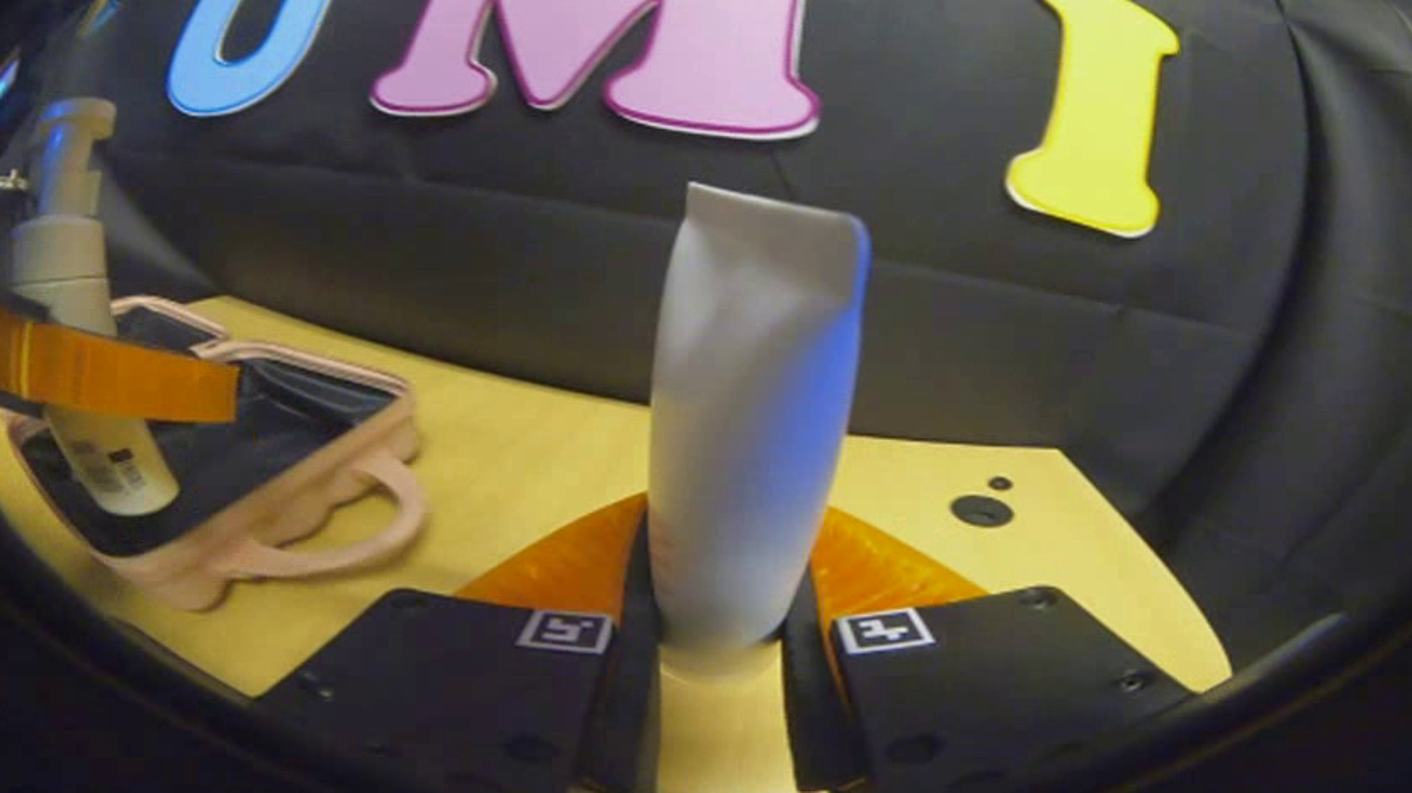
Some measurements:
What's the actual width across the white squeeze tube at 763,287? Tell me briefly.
2.9 centimetres wide.
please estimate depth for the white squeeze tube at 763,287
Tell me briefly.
I'd estimate 6.8 centimetres.
